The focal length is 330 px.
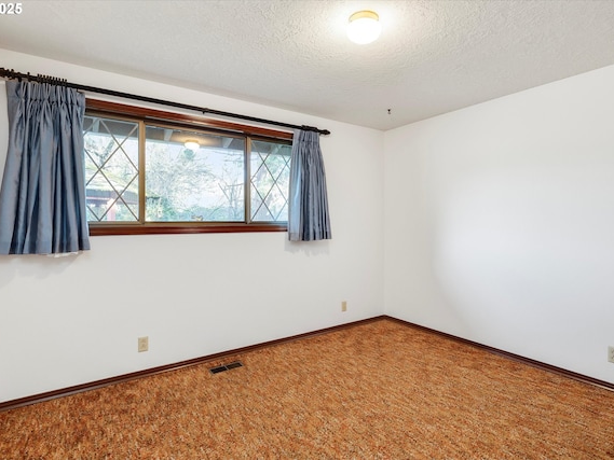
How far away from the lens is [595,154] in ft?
8.13

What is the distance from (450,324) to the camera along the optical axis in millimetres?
3528

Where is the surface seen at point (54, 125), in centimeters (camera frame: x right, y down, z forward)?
(-172, -71, 234)

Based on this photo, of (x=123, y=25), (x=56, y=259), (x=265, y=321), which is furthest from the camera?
(x=265, y=321)

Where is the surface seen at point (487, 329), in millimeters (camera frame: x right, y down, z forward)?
(1754, 964, 3191)

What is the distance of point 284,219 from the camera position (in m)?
3.56

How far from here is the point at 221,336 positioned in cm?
311

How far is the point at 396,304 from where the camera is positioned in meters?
4.17

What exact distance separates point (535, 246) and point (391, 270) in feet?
5.63

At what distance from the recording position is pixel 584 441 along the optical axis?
6.05 ft

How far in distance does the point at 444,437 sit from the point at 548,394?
103 cm

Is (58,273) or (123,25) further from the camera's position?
(58,273)

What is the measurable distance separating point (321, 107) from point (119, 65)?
1.76 meters

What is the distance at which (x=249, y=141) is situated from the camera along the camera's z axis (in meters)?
3.28

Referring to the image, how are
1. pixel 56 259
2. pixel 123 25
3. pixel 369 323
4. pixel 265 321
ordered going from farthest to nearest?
pixel 369 323, pixel 265 321, pixel 56 259, pixel 123 25

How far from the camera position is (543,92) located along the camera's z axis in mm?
2740

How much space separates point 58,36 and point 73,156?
744mm

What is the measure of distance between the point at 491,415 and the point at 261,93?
120 inches

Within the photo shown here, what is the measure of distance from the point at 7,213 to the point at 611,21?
3777 mm

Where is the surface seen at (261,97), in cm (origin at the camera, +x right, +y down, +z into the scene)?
(-42, -124, 313)

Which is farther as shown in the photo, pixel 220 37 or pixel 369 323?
pixel 369 323

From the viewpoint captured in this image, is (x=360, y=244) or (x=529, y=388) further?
(x=360, y=244)

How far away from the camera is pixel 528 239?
288 cm
